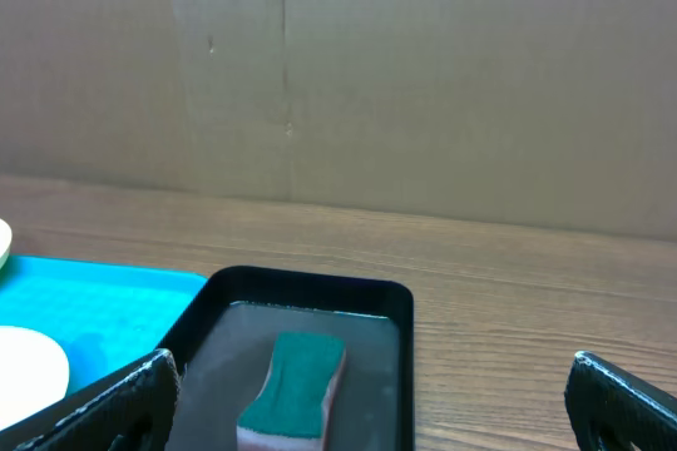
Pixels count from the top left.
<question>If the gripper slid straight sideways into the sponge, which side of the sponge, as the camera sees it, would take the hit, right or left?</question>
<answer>Right.</answer>
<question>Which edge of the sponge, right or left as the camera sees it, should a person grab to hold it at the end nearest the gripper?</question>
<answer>Right.</answer>
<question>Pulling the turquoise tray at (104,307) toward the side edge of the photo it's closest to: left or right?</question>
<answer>Left.</answer>
